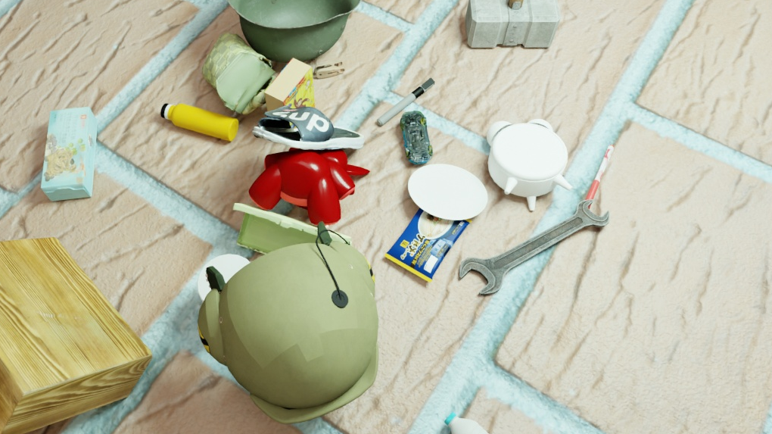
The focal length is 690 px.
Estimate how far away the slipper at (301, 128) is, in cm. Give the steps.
Edge pixels: (252, 132), (363, 138)
Real span parallel to the image plane ≈ 18.5 cm
Apparent span = sqrt((363 - 252)^2 + (138 - 132)^2) = 111 px
Distance = focal length * real span / apparent span = 690 * 18.5 / 111 = 115.0 cm
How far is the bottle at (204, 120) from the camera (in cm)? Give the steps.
Edge pixels: (160, 109), (237, 131)
Real span parallel to the image plane ≈ 14.7 cm
Apparent span = sqrt((237 - 160)^2 + (131 - 109)^2) = 80 px
Distance = focal length * real span / apparent span = 690 * 14.7 / 80 = 126.8 cm
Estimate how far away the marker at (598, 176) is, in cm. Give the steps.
Edge pixels: (613, 145), (587, 201)
Real span parallel to the image plane ≈ 10.6 cm
Apparent span = sqrt((613 - 587)^2 + (201 - 145)^2) = 62 px
Distance = focal length * real span / apparent span = 690 * 10.6 / 62 = 118.0 cm
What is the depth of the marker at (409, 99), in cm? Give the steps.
Edge pixels: (376, 124), (433, 80)
Real span parallel to the image plane ≈ 13.5 cm
Apparent span = sqrt((433 - 376)^2 + (124 - 80)^2) = 72 px
Distance = focal length * real span / apparent span = 690 * 13.5 / 72 = 129.4 cm
